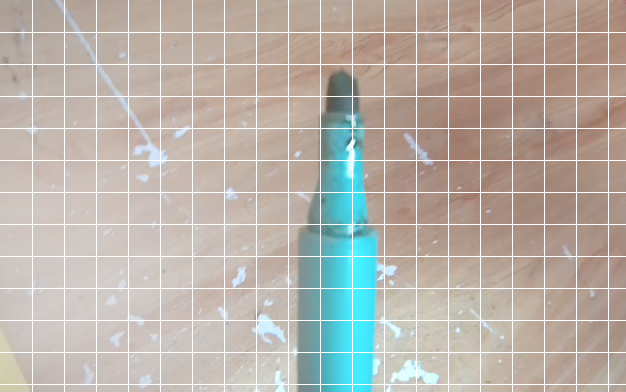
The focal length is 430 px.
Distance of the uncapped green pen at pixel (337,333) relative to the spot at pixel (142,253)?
About 168 mm.
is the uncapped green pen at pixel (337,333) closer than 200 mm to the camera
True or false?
True.
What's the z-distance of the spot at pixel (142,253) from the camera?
About 218 mm.
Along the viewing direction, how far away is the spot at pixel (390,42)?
About 336 mm.
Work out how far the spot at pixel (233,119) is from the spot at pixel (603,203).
About 310 mm.
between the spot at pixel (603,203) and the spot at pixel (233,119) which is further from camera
The spot at pixel (603,203).
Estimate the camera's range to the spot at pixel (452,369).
About 253 mm.
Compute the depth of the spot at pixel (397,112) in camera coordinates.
About 314 mm.
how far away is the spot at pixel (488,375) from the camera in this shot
About 260 mm.
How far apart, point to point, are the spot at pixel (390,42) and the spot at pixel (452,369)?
About 223 mm.
